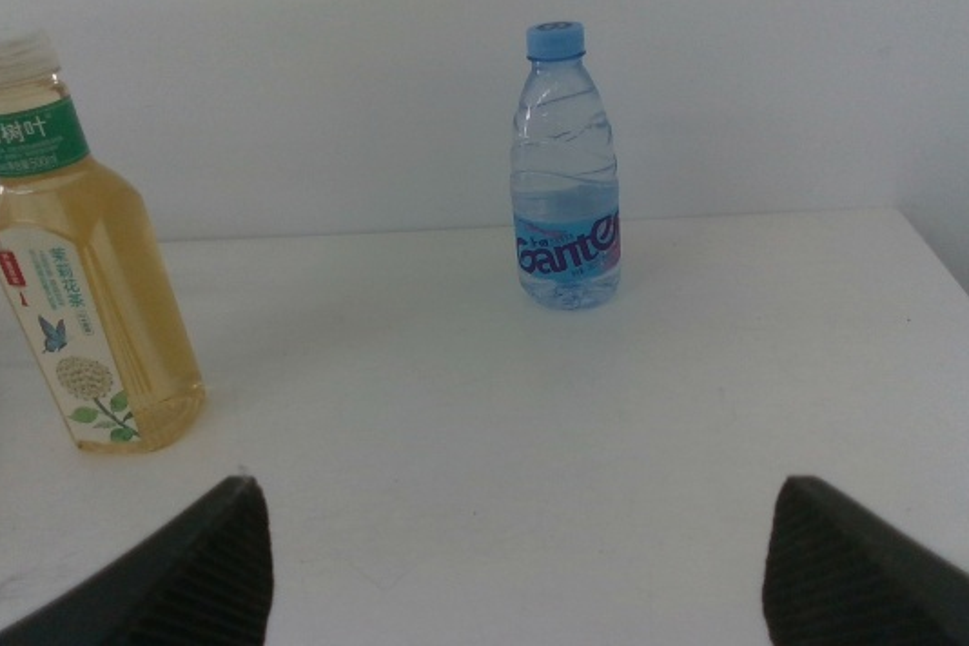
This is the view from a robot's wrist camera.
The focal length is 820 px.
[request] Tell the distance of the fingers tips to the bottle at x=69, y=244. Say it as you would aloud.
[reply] three hundred ten millimetres
